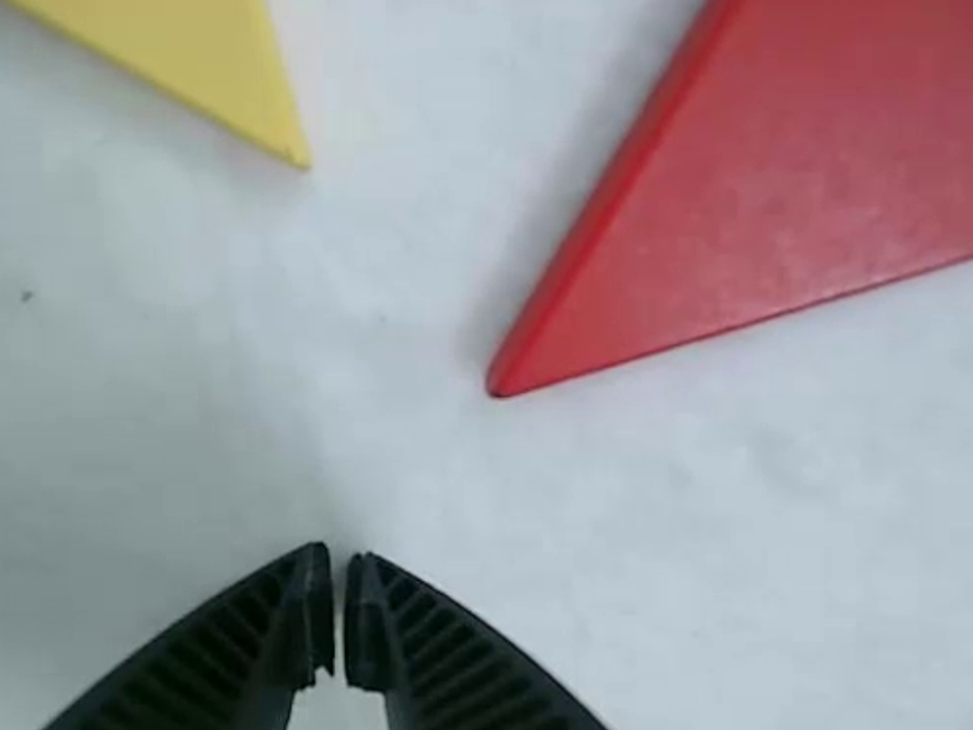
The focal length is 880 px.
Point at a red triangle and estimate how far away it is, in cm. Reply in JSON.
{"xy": [786, 181], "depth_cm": 9.7}
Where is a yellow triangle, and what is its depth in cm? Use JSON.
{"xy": [181, 44], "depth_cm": 9.2}
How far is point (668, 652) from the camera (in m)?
0.128
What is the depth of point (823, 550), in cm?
12.3
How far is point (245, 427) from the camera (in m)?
0.115
